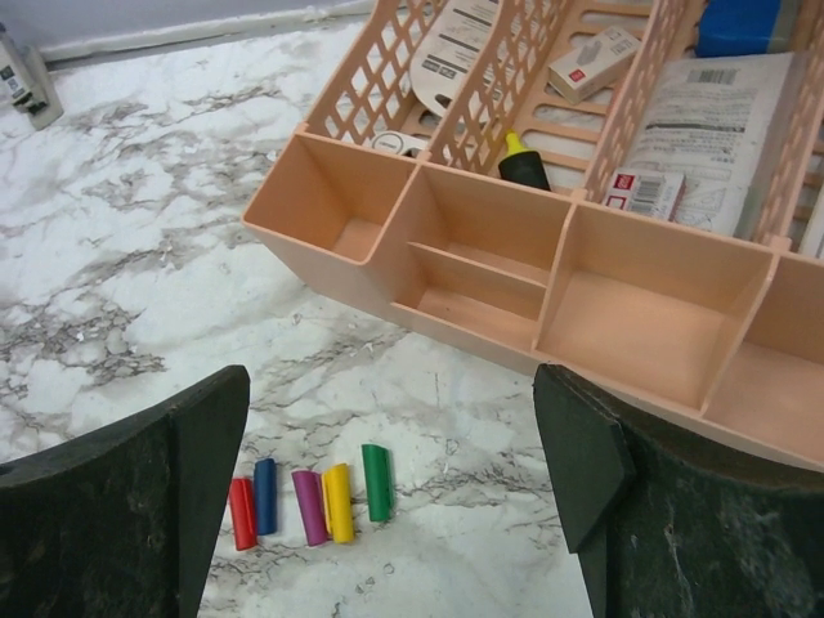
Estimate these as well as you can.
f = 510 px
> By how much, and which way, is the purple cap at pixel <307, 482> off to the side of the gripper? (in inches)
left: 2.1 inches
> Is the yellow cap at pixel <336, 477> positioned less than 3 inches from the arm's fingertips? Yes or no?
no
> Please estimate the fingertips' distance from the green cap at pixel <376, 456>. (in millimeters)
149 millimeters
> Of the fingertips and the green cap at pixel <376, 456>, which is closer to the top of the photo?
the fingertips
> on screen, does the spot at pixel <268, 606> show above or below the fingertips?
below
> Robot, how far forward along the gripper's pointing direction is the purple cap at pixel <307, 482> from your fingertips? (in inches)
1.1 inches
